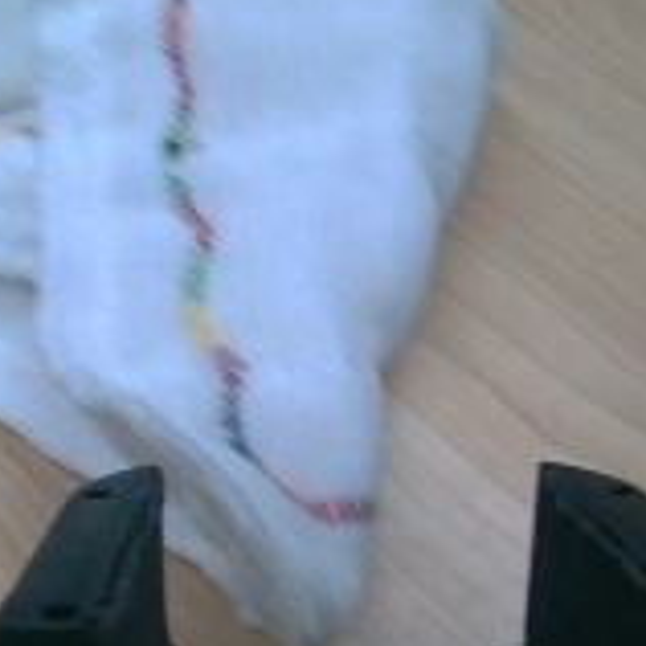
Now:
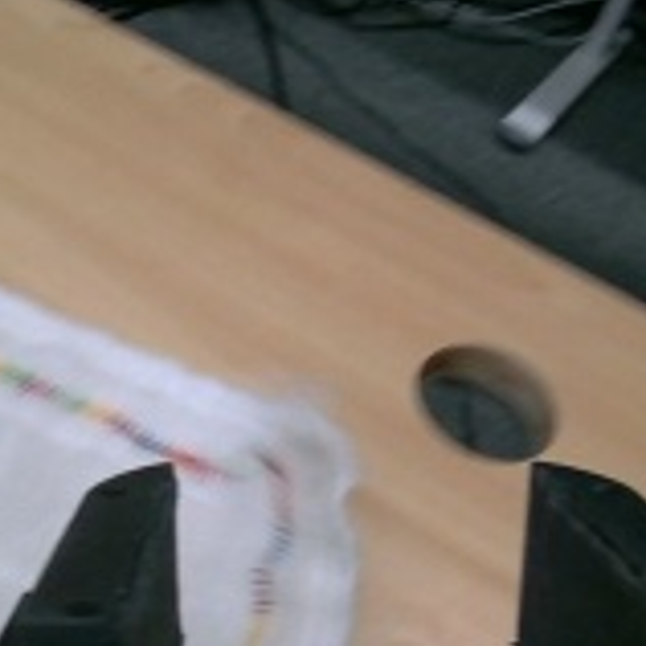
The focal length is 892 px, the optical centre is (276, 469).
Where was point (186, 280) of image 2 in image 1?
out of view
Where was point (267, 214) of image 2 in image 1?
out of view
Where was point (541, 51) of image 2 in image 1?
out of view
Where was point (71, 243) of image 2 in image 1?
out of view
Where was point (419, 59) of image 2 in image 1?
out of view
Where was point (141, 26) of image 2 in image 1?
out of view
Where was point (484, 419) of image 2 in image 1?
out of view
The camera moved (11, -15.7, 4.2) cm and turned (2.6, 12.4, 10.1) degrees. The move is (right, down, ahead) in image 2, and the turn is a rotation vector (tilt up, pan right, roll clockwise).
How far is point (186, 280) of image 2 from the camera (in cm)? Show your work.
Same point in image 1: out of view, so can't triangulate
Depth by eye ≈ 30.3 cm
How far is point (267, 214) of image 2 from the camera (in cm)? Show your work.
Same point in image 1: out of view, so can't triangulate
Depth by eye ≈ 33.1 cm
